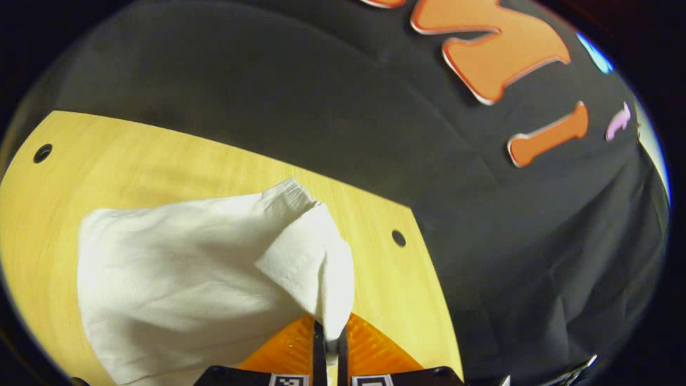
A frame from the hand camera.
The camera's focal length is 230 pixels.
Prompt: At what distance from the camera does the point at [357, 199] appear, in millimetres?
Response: 520 millimetres.

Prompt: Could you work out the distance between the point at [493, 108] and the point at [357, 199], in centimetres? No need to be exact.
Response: 37 centimetres.

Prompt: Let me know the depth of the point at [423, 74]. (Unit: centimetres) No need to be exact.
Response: 30 centimetres.

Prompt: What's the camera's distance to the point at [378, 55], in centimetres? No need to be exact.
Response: 28 centimetres.

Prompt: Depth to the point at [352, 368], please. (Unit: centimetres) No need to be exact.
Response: 7 centimetres.

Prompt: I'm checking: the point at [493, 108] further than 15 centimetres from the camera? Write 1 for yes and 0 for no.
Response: 1

